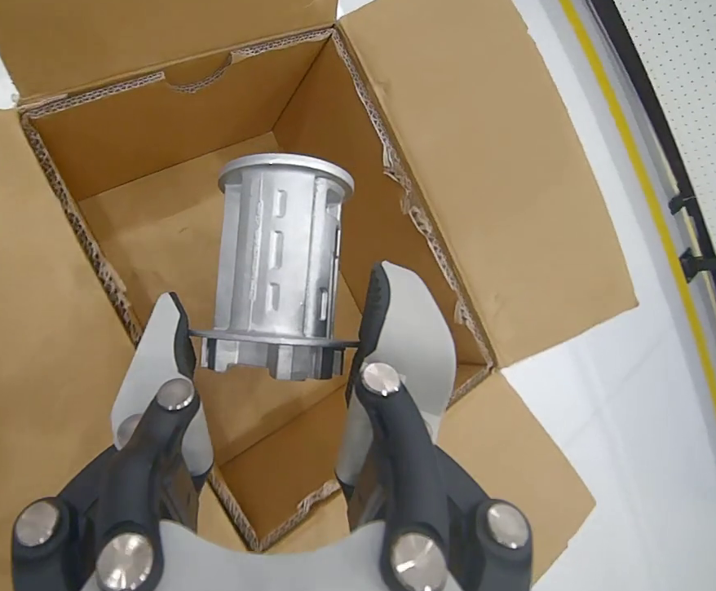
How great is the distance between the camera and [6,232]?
176mm

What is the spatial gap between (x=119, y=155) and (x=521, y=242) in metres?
0.33

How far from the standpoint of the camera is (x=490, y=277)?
330 mm

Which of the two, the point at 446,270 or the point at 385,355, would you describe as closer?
the point at 385,355

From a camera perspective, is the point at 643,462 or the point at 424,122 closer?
the point at 424,122

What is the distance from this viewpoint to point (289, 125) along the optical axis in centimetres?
38.6

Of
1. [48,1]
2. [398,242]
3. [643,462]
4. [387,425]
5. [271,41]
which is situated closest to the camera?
[387,425]

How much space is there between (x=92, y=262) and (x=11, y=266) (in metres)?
0.04

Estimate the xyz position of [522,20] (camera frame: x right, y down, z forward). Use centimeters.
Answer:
(12.6, -20.7, 30.5)

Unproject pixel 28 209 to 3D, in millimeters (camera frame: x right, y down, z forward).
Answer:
(-176, -44, 182)

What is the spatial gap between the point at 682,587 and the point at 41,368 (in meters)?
2.59

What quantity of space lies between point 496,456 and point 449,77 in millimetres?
285

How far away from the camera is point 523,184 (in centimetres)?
32.1

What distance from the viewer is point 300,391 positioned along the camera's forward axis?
1.341 ft

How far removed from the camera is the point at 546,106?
0.31 m

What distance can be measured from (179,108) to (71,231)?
0.14 meters

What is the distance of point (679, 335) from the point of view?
196.9 centimetres

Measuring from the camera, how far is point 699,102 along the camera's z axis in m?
1.75

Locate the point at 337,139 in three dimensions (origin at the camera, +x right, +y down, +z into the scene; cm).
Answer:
(-1.9, -13.3, 34.4)

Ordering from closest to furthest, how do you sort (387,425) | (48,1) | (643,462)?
(387,425), (48,1), (643,462)

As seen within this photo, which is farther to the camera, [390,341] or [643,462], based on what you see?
[643,462]

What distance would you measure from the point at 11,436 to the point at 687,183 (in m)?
2.49

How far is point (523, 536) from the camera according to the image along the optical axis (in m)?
0.07
